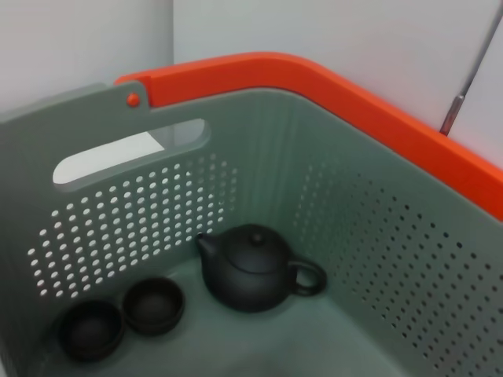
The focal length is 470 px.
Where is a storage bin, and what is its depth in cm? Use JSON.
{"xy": [301, 155], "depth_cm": 37.4}
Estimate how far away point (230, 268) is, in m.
0.381
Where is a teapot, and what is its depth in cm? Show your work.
Location: (250, 265)
Edges: (202, 277), (303, 258)
Apparent size = sqrt((303 - 202)^2 + (277 - 258)^2) = 103 px
True size ≈ 8.6 cm
Depth = focal length * true size / apparent size = 470 * 8.6 / 103 = 39.2 cm
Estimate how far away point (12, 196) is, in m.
0.279
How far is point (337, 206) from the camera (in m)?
0.369
